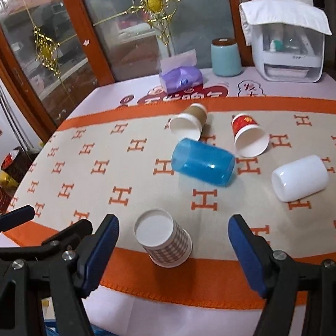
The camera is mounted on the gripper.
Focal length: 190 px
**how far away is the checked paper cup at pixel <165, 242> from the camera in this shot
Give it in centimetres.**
It's roughly 21.3 centimetres from the lens.

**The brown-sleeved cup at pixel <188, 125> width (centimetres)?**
Just about 9.1 centimetres.

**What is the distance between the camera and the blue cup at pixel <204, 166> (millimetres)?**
Looks like 326 millimetres.

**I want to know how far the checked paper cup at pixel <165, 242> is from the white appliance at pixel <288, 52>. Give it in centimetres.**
Around 63.7 centimetres, point to point.

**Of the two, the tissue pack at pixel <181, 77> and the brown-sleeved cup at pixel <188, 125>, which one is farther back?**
The tissue pack is deeper.

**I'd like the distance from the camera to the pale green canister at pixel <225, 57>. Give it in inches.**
Roughly 22.4 inches from the viewpoint.

